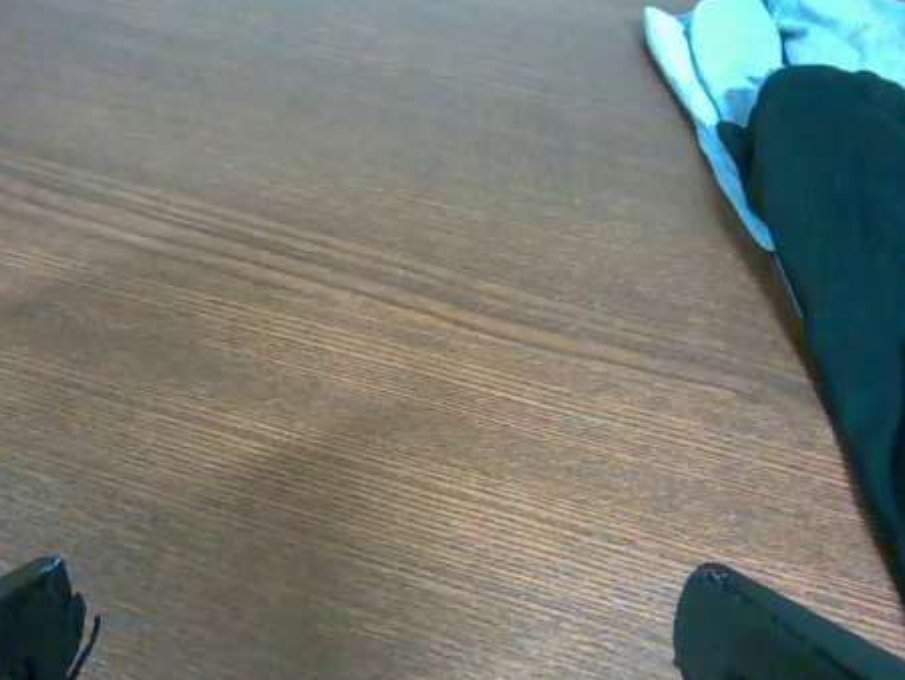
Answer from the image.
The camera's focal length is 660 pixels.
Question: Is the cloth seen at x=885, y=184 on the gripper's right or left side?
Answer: It's right for the cloth seen at x=885, y=184.

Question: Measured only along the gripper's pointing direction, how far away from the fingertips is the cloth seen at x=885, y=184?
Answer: Roughly 22.1 cm.

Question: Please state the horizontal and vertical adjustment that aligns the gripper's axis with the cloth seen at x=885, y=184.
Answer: It's 22.4 cm to the right and 2.2 cm up.

